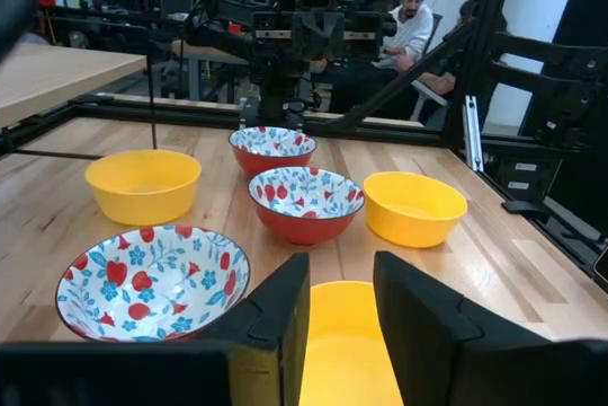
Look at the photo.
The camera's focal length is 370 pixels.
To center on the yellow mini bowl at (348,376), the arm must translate right.
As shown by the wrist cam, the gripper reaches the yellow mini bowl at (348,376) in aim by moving down.
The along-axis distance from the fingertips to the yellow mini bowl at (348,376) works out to 10.1 cm.
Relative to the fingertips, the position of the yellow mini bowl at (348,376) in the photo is lower.
